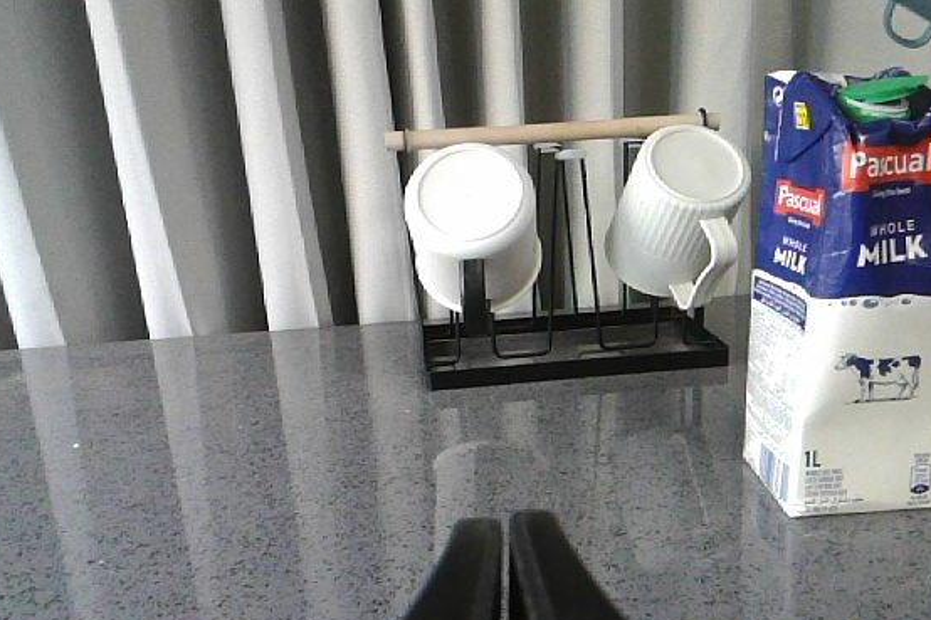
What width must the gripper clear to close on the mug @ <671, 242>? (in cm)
about 8 cm
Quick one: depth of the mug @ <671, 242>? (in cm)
about 55 cm
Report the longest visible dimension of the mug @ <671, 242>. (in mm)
about 117 mm
